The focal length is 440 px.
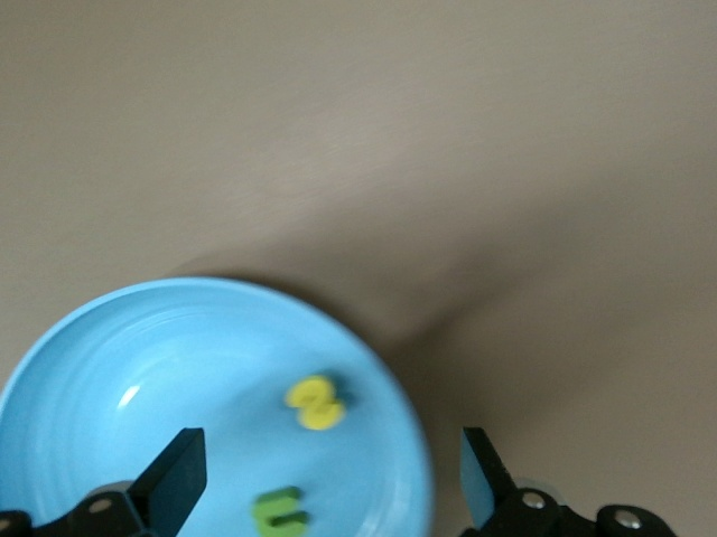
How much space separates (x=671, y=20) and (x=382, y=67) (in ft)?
0.41

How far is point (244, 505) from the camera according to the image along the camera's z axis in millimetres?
213

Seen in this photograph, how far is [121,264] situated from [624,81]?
243 millimetres

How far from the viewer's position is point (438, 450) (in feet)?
0.70

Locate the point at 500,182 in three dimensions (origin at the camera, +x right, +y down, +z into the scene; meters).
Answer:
(0.063, -0.041, 0.196)

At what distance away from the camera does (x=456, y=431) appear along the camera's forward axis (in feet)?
0.70

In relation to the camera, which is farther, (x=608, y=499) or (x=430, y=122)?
(x=608, y=499)

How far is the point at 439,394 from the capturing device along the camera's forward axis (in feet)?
0.69

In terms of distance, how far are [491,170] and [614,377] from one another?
4.58 inches

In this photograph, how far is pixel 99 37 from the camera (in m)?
0.19

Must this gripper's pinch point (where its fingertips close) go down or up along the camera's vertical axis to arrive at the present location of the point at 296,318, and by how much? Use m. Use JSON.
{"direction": "up", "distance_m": 0.043}

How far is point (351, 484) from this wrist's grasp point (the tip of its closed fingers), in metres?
0.06

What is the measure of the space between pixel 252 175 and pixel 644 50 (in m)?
0.18

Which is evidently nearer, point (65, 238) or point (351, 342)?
point (351, 342)

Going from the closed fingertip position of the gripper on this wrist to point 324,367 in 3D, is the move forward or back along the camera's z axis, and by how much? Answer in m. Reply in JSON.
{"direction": "forward", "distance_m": 0.035}

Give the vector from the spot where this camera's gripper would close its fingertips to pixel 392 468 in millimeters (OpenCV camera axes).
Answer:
(25, 28, 36)

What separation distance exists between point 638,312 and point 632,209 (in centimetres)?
4.9

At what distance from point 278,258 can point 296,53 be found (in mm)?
92

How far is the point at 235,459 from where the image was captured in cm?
21.1

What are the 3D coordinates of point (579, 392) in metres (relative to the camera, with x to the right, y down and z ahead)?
(0.105, 0.058, 0.209)

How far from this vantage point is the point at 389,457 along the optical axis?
0.655 ft

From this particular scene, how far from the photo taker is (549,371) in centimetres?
20.8

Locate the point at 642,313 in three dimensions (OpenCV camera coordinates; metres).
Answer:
(0.132, 0.019, 0.203)

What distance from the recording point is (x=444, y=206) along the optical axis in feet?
0.65

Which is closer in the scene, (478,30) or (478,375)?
(478,30)
